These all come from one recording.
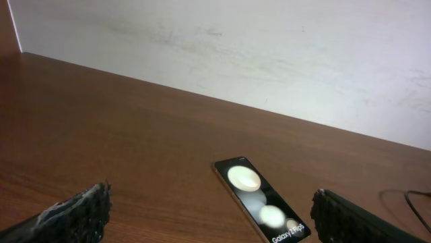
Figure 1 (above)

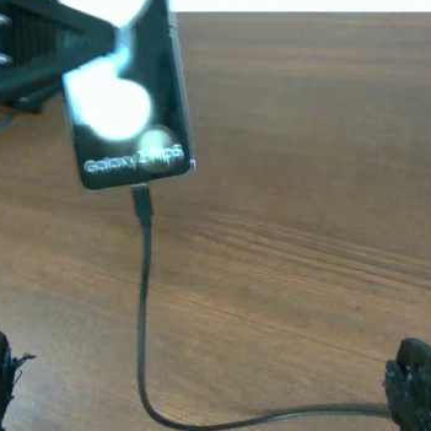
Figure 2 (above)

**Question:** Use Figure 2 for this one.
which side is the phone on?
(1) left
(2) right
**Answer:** (1) left

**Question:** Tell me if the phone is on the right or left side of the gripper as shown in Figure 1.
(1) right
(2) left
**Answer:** (1) right

